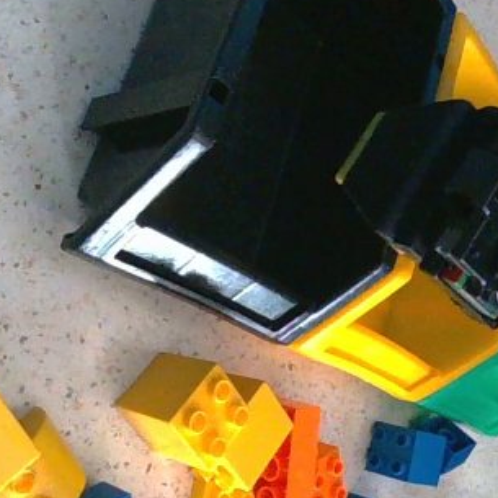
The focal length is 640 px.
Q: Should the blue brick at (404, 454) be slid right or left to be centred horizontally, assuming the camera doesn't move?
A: Left.
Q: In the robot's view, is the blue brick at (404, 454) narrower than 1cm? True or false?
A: False.
